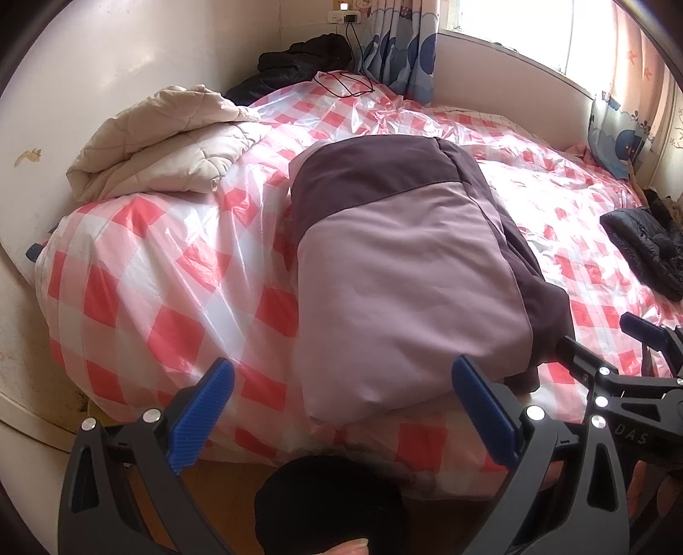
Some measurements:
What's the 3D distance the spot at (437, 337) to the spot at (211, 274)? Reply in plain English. ~23.6cm
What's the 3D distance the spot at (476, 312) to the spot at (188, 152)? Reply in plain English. ~38.7cm
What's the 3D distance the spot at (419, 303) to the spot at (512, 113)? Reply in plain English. ~131.0cm
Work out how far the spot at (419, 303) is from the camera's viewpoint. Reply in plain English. Approximately 18.5cm.
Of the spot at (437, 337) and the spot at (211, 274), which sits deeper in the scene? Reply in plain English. The farther one is the spot at (211, 274).
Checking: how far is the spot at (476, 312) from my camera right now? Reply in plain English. 17.4cm.
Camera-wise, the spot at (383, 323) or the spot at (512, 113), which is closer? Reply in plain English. That would be the spot at (383, 323).
